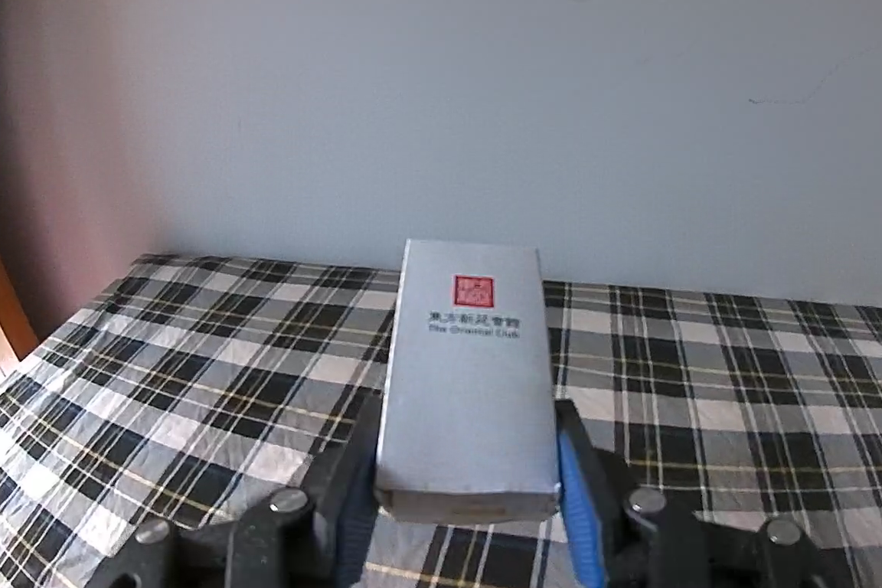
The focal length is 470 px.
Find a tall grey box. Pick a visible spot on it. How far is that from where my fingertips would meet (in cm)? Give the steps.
Where the fingertips would meet: pixel (466, 417), depth ≈ 13.1 cm
Tall grey box: pixel (466, 384), depth ≈ 10.6 cm
Ahead = object depth - fingertip depth = 10.6 - 13.1 = -2.5 cm
Right of the fingertips ≈ 0.0 cm
Down from the fingertips ≈ -1.4 cm
Total distance = √(ahead² + right² + down²) = √((-2.5)² + 0.0² + (-1.4)²) = 2.9 cm
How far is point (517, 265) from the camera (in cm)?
13.2
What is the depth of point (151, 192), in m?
0.360
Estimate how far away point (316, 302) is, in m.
0.303
